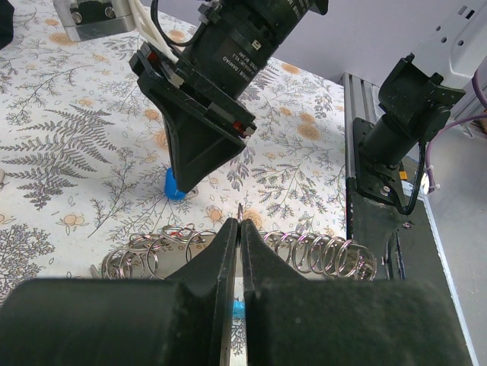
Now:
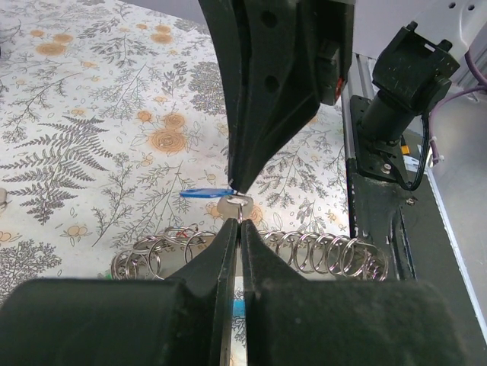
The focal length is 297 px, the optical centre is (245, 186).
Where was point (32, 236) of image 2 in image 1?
[26, 221]
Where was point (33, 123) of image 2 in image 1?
[39, 108]
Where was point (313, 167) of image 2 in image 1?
[314, 182]
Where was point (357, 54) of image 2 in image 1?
[361, 80]
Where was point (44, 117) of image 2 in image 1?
[51, 104]
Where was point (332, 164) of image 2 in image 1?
[332, 181]
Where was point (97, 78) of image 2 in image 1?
[108, 73]
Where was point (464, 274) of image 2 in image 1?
[456, 301]
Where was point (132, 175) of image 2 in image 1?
[134, 171]
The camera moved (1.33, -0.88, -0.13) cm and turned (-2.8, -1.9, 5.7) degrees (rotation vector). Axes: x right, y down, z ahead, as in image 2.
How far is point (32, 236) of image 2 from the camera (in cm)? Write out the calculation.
Same point in image 1: (26, 221)
Lens distortion: small
Corrected for the turn = (26, 221) rotated by (2.8, 1.9, -5.7) degrees = (46, 226)
Parallax in x = 46 - 32 = 14 px
Pixels from centre = 46 - 245 = -199 px
Depth = (focal length * move right - pixels from centre * move ahead) / parallax = (297 * 1.33 - (-199) * (-0.13)) / 14 = (395.01 - 25.87) / 14 = 369.14 / 14 = 26.4 cm
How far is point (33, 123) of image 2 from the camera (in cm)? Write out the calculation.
Same point in image 1: (39, 108)
Lens distortion: small
Corrected for the turn = (39, 108) rotated by (2.8, 1.9, -5.7) degrees = (44, 115)
Parallax in x = 44 - 33 = 11 px
Pixels from centre = 44 - 245 = -201 px
Depth = (focal length * move right - pixels from centre * move ahead) / parallax = (297 * 1.33 - (-201) * (-0.13)) / 11 = (395.01 - 26.13) / 11 = 368.88 / 11 = 33.5 cm
